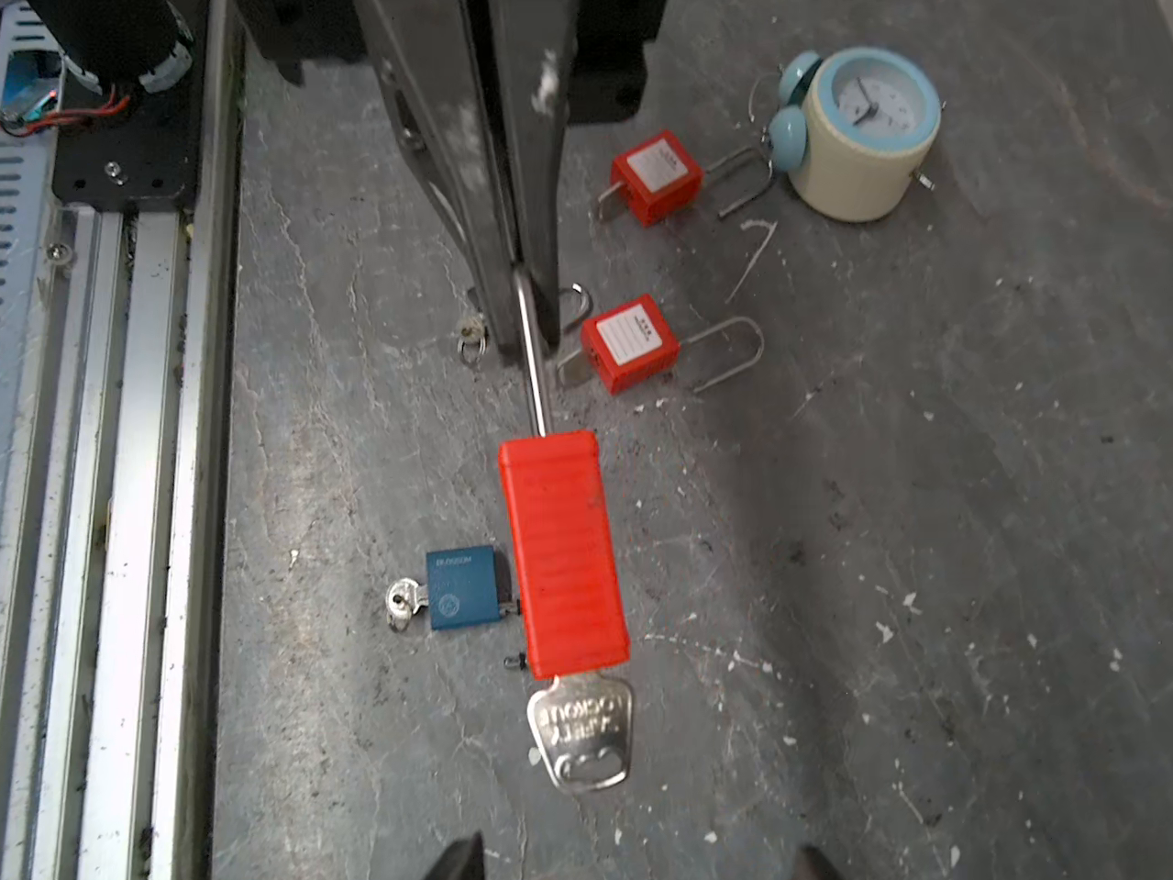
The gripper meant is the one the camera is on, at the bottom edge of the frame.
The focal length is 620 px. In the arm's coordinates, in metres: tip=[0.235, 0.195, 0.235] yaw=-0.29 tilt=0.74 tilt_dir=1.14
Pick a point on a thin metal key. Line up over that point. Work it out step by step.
Thin metal key: pixel (579, 712)
Spot straight below the gripper: (569, 746)
Offset right in the picture ≈ -0.006 m
Offset up in the picture ≈ 0.021 m
Picture right, in the arm's axes = (cos(yaw), sin(yaw)) = (cos(-0.29), sin(-0.29)) = (0.958, -0.286)
Picture up, in the arm's axes = (-sin(yaw), cos(yaw)) = (0.286, 0.958)
Move = offset right × picture right + offset up × picture up = -0.006 × (0.958, -0.286) + 0.021 × (0.286, 0.958) = (0.000, 0.022) m
New position = tip + move = (0.235, 0.195) + (0.000, 0.022) = (0.235, 0.217) m
Distance to move = √(0.000² + 0.022²) = 0.022 m
Lined up before moving (within 0.02 m)? 0.022 ≥ 0.02, so no
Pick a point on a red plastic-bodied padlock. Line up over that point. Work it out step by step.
Red plastic-bodied padlock: pixel (658, 177)
Spot straight below the gripper: (569, 746)
Offset right in the picture ≈ 0.046 m
Offset up in the picture ≈ 0.313 m
Picture right, in the arm's axes = (cos(yaw), sin(yaw)) = (cos(-0.29), sin(-0.29)) = (0.958, -0.286)
Picture up, in the arm's axes = (-sin(yaw), cos(yaw)) = (0.286, 0.958)
Move = offset right × picture right + offset up × picture up = 0.046 × (0.958, -0.286) + 0.313 × (0.286, 0.958) = (0.134, 0.287) m
New position = tip + move = (0.235, 0.195) + (0.134, 0.287) = (0.369, 0.482) m
Distance to move = √(0.134² + 0.287²) = 0.317 m
Lined up before moving (within 0.02 m)? 0.317 ≥ 0.02, so no
